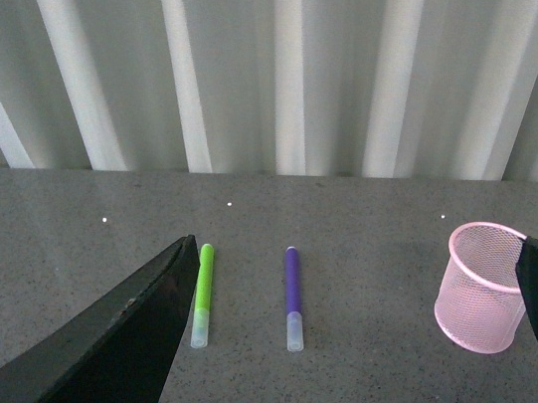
Is the green marker located at [202, 302] inside a full-height crop that spans from the image's left edge to the gripper?
Answer: yes
If the arm must stay on the far side of the green marker located at [202, 302] from the purple pen located at [292, 266], which side of the green marker located at [202, 302] should it be on, right or left?
Answer: left
